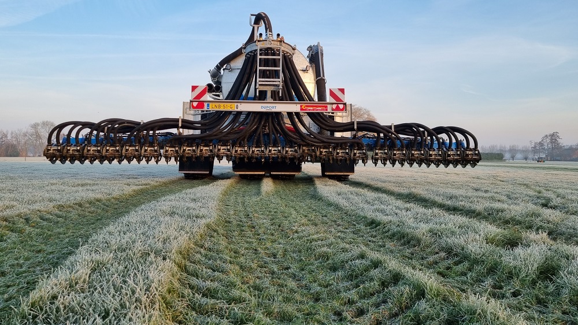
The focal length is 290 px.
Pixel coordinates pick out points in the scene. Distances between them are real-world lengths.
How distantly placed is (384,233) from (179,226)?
2.47m

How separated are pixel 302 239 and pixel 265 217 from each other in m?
1.35

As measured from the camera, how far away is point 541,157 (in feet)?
210

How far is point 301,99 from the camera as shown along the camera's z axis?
771 cm

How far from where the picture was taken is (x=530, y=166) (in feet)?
90.5

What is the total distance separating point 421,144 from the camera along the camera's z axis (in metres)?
7.56

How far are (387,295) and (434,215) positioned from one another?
2.66 m

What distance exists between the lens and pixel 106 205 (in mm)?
5668

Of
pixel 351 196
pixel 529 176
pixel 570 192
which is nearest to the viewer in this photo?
pixel 351 196

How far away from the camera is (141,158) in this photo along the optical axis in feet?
23.1

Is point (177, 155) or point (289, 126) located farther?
point (289, 126)

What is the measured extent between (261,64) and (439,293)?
273 inches

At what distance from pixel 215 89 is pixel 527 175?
49.2ft

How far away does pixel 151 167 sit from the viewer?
24.7 m

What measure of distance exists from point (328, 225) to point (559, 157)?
9589 cm

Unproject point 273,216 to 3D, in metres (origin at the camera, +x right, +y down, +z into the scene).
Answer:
(-0.25, 0.89, 4.79)

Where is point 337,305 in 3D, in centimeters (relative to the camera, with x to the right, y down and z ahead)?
(34, 99, 202)

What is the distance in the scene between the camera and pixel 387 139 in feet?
25.7

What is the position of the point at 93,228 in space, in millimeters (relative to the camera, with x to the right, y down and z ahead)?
(-2635, 891, 3906)

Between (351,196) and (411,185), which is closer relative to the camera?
(351,196)

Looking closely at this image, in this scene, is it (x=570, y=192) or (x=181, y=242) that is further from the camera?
(x=570, y=192)

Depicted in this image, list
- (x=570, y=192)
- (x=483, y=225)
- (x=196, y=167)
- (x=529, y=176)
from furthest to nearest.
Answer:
1. (x=529, y=176)
2. (x=196, y=167)
3. (x=570, y=192)
4. (x=483, y=225)

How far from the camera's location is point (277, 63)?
773 centimetres
